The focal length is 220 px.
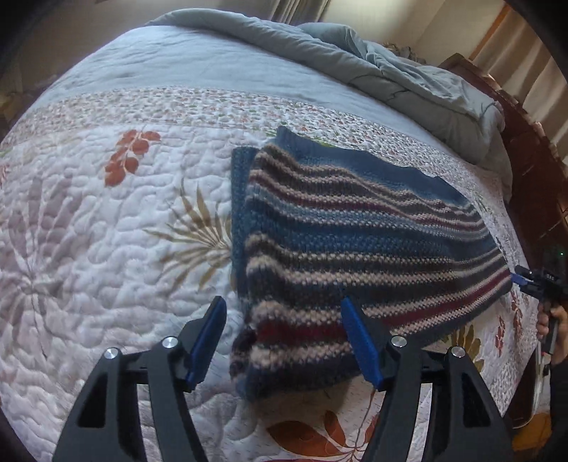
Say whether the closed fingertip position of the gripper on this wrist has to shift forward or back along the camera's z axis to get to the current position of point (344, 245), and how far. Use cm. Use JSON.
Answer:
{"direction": "forward", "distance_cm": 3.2}

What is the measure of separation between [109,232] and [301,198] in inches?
6.54

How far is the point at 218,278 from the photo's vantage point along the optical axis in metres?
0.155

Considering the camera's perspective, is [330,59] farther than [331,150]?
Yes

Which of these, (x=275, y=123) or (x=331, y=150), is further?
(x=275, y=123)

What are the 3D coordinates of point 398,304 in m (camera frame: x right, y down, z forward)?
(0.094, 0.051, 0.157)

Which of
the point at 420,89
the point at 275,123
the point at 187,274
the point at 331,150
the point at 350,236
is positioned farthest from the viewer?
the point at 420,89

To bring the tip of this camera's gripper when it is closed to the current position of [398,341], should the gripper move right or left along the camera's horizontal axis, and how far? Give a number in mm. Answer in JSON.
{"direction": "right", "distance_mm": 45}

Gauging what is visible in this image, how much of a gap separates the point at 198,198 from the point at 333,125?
0.314m

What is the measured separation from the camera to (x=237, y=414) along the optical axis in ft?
0.354

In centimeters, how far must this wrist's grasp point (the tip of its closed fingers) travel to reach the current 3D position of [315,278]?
2.7

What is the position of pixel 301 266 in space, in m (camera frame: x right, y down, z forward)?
(0.012, 0.016, 0.145)

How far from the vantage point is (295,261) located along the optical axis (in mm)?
146

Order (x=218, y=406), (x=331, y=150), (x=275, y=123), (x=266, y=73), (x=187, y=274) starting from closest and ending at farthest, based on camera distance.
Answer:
(x=218, y=406)
(x=187, y=274)
(x=331, y=150)
(x=275, y=123)
(x=266, y=73)

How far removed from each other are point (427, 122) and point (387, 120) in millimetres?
261

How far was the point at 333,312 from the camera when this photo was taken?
0.440 feet

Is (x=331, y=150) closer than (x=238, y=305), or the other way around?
(x=238, y=305)

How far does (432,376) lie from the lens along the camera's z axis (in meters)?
0.058

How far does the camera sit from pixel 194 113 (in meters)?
0.262

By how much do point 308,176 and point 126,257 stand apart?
0.176m

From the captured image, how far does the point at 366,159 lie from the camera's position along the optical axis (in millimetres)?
288

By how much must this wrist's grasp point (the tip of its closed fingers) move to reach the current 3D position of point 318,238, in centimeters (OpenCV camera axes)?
(2.6, -3.7, 3.2)

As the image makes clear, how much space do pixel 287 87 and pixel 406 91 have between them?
0.468 meters

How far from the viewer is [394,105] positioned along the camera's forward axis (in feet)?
1.942

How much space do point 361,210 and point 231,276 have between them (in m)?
0.126

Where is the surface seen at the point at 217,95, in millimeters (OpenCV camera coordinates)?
(-121, -267, 317)

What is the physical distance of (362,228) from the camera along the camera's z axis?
176mm
